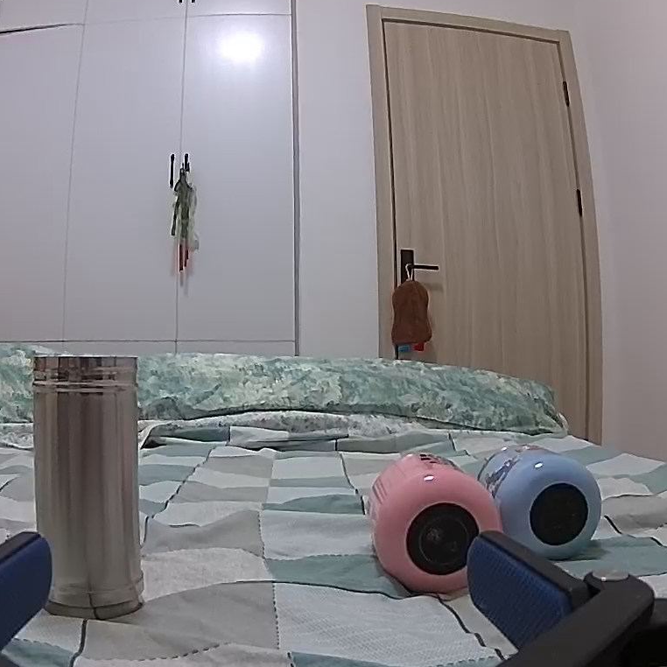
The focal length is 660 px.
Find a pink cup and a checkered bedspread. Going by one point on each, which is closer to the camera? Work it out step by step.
Pink cup: at (427, 509), depth: about 37.3 cm
Checkered bedspread: at (271, 611), depth: about 33.2 cm
Compare the depths: 33.2 < 37.3
Answer: checkered bedspread
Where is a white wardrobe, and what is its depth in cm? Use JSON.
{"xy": [72, 66], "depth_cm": 231.2}
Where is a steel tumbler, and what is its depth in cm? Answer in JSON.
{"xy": [87, 397], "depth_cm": 33.5}
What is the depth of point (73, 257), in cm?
230.4
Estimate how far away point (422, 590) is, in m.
0.373
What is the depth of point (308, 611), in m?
0.329
